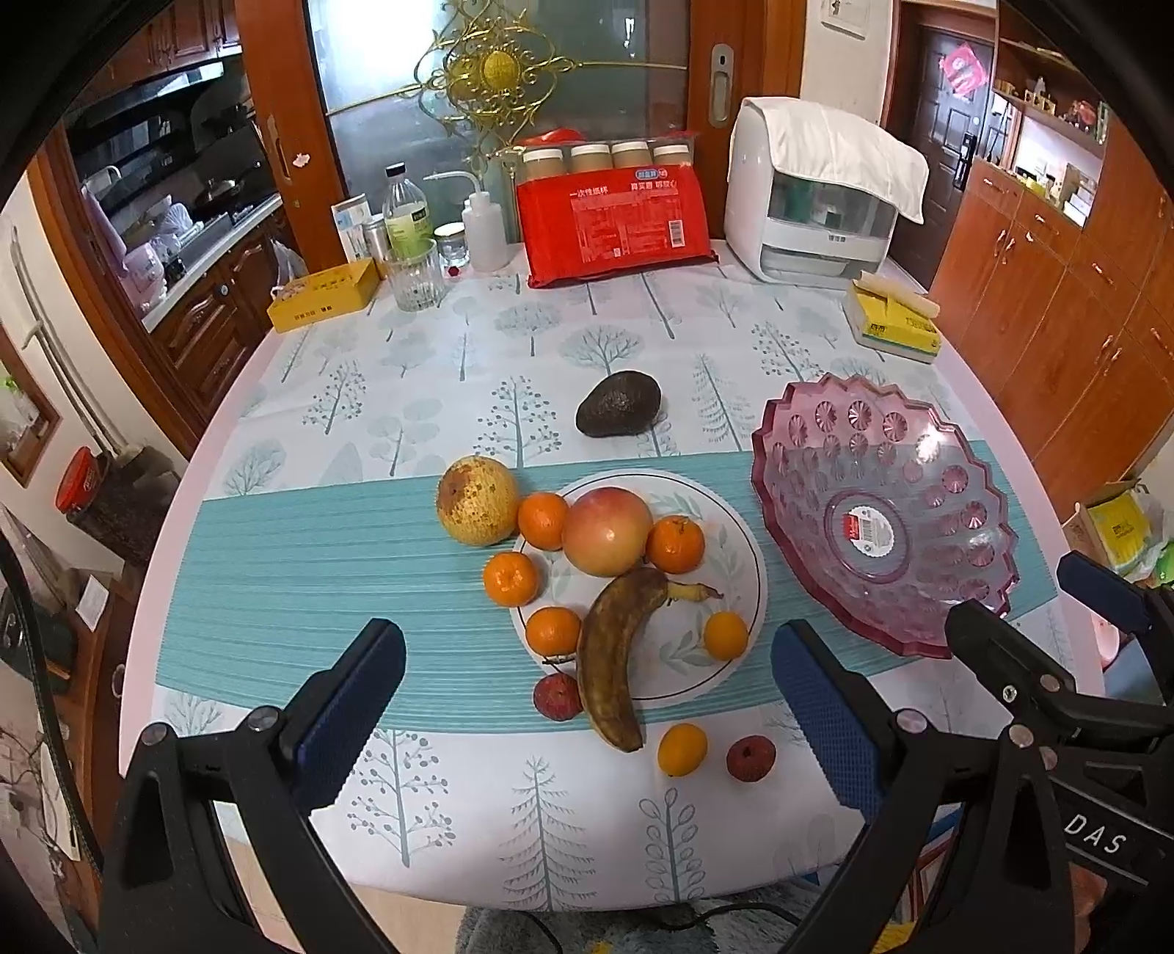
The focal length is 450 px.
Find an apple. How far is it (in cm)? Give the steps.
Position in the image: (608, 529)
Edge pixels: (594, 575), (618, 488)
Size in the image = sqrt((618 - 594)^2 + (575 - 488)^2) = 90 px
Physical size: about 6.4 cm
Depth = focal length * physical size / size in the image = 450 * 6.4 / 90 = 32.0 cm
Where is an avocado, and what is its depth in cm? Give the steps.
Position in the image: (618, 414)
Edge pixels: (580, 403), (660, 403)
Size in the image = 660 - 580 = 80 px
Physical size: about 7.3 cm
Depth = focal length * physical size / size in the image = 450 * 7.3 / 80 = 41.1 cm
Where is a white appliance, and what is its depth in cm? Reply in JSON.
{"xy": [821, 191], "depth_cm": 46.3}
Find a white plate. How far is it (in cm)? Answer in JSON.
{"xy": [723, 514], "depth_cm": 37.5}
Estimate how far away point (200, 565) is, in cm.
35.5
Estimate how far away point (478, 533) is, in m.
0.33
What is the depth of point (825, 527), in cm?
36.0
